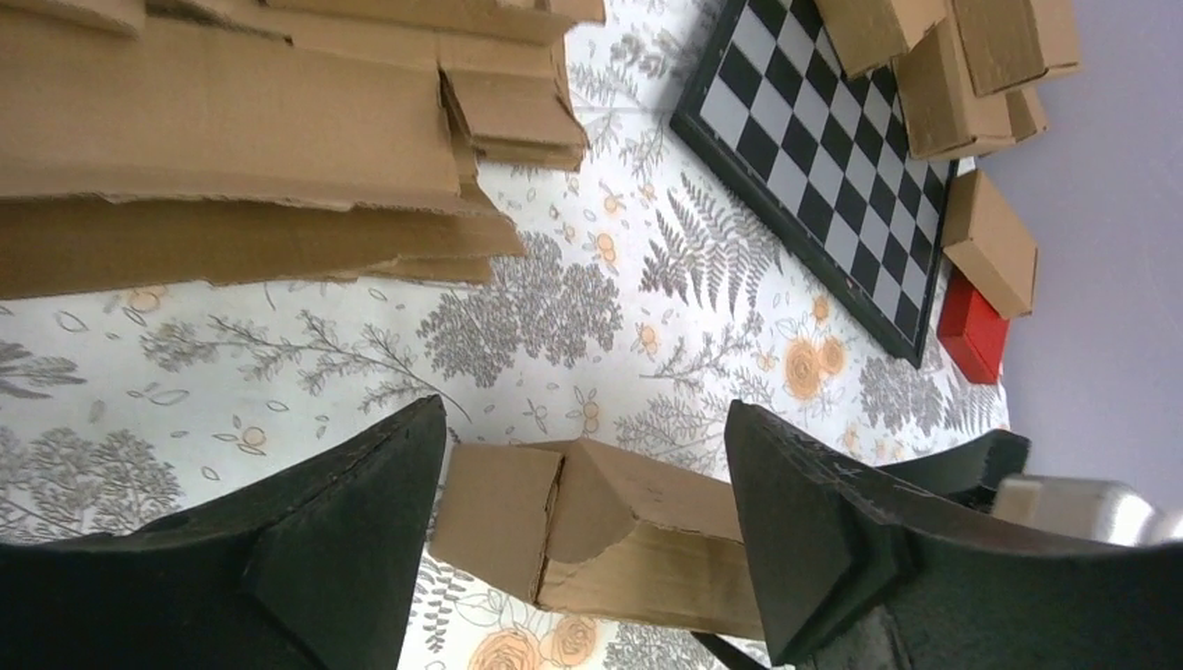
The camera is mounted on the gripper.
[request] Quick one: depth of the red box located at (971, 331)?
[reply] 57.1 cm
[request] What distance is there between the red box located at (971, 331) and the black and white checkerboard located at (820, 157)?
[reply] 26.1 cm
